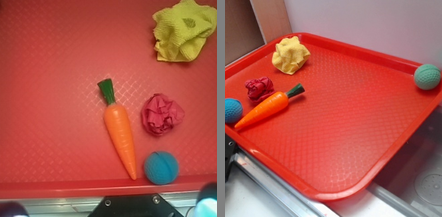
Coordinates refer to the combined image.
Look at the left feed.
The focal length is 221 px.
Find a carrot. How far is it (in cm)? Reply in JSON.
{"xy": [120, 130], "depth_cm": 26.3}
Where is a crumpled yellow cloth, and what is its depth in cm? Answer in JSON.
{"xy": [185, 30], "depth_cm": 24.8}
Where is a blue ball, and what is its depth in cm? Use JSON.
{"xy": [161, 168], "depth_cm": 25.3}
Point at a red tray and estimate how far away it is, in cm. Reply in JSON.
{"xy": [35, 94], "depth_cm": 28.3}
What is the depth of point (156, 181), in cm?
25.6
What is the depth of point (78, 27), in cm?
29.1
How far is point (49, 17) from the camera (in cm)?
29.1
